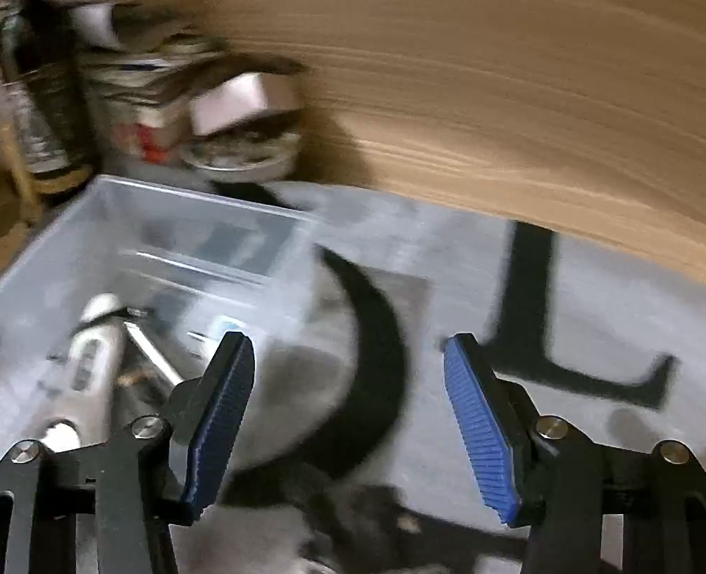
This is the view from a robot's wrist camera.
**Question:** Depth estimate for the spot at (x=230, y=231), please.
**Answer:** 25.8 centimetres.

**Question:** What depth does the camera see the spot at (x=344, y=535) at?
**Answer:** 18.7 centimetres.

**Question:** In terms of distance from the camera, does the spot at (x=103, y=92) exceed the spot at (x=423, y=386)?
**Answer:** Yes.

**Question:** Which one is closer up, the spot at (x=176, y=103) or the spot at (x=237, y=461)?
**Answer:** The spot at (x=237, y=461).

